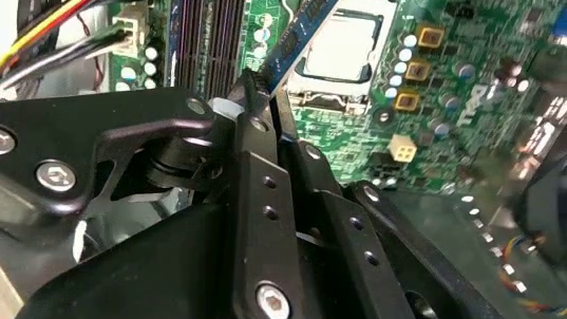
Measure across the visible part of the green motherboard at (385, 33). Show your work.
True size: about 15.4 cm
Endpoints: (245, 12), (536, 56)
Size in the image = sqrt((536 - 245)^2 + (56 - 12)^2) = 294 px
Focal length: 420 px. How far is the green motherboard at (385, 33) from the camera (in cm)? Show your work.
Depth = focal length * true size / size in the image = 420 * 15.4 / 294 = 22.0 cm
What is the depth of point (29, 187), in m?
0.069
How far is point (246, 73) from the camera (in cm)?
16.8
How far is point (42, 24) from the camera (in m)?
0.165
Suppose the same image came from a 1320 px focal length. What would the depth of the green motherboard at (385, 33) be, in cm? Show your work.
Depth = focal length * true size / size in the image = 1320 * 15.4 / 294 = 69.1 cm
